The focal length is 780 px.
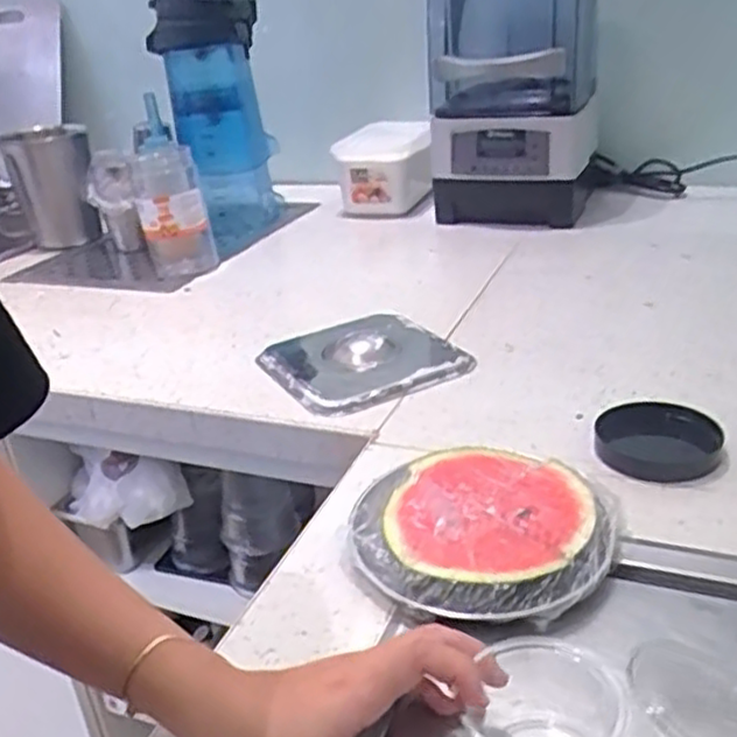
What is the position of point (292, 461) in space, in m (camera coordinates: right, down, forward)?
(-0.068, 0.082, 0.696)

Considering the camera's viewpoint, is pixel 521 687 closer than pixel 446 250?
Yes

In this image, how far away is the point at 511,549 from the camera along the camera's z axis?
47.1 centimetres

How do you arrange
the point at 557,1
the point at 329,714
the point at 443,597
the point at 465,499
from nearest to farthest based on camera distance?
the point at 329,714
the point at 443,597
the point at 465,499
the point at 557,1

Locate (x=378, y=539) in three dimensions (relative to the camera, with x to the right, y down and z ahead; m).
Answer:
(0.006, 0.108, 0.495)

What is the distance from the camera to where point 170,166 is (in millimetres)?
1060

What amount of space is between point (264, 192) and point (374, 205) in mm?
190

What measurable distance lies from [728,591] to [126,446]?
1.819 feet

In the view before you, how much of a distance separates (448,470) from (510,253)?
485 millimetres

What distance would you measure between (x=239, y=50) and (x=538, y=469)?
0.867 meters

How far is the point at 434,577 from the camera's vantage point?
0.453m

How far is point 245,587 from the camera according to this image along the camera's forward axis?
2.990ft

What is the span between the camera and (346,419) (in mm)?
668

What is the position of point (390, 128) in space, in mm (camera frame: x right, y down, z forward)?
(33, -362, 1187)

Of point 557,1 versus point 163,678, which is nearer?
point 163,678

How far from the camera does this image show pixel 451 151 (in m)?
1.085

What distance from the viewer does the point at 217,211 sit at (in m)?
1.192

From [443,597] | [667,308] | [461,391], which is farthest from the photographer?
[667,308]

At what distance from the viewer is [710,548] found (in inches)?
19.00

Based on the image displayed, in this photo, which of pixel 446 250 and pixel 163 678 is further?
pixel 446 250

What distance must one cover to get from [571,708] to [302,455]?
34.6 cm

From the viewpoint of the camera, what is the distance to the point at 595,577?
0.452 metres

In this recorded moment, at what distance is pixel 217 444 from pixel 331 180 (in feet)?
2.162
